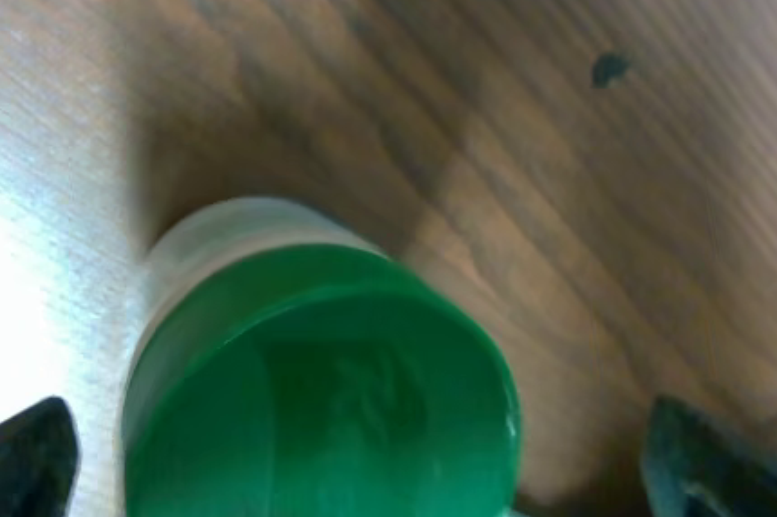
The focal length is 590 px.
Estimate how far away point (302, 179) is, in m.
0.17
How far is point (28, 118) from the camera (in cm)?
14.1
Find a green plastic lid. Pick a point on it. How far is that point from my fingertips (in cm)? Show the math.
Where the fingertips would meet: at (351, 453), depth ~ 9.5 cm
Green plastic lid: at (318, 422), depth ~ 9.0 cm
Forward = object depth - fingertip depth = 9.0 - 9.5 = -0.5 cm
Right of the fingertips ~ -0.5 cm
Down from the fingertips ~ -0.7 cm
Total distance = sqrt(forward**2 + right**2 + down**2) = sqrt((-0.5)**2 + (-0.5)**2 + (-0.7)**2) = 1.0 cm
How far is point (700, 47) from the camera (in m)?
0.21
